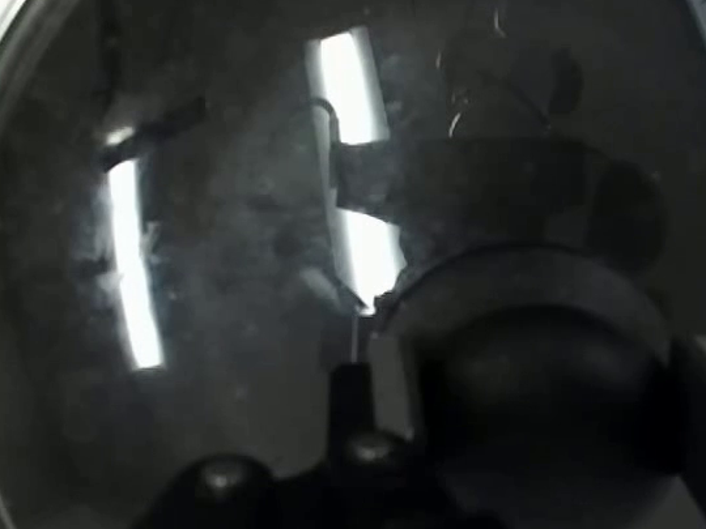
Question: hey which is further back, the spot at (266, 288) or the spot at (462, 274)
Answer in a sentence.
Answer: The spot at (266, 288) is the more distant one.

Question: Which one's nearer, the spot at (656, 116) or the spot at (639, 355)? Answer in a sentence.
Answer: The closer one is the spot at (639, 355).

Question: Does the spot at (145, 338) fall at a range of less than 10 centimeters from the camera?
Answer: No.

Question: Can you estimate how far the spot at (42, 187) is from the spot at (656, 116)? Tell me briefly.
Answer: Roughly 12.9 centimeters in a straight line.

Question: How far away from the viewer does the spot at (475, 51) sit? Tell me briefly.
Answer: About 19.7 centimeters from the camera.

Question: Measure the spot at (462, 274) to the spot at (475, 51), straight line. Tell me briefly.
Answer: Around 5.8 centimeters.

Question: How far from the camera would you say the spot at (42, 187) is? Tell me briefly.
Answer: 20.4 centimeters, roughly.

